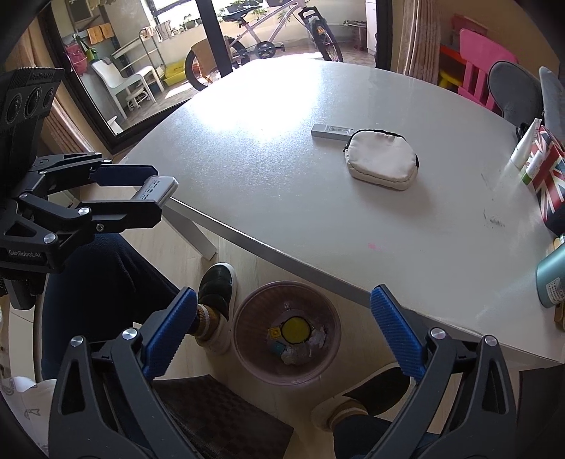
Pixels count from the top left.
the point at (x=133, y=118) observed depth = 68.2 inches
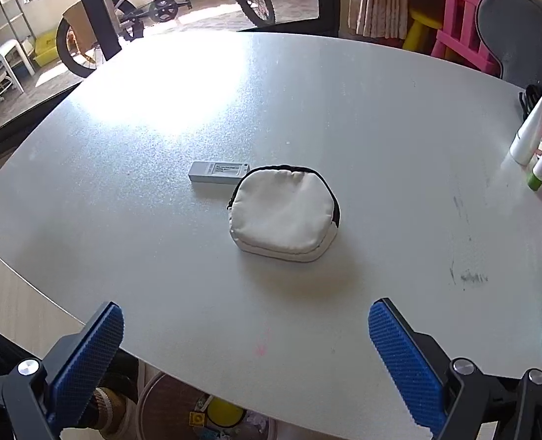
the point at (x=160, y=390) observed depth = 16.0 inches
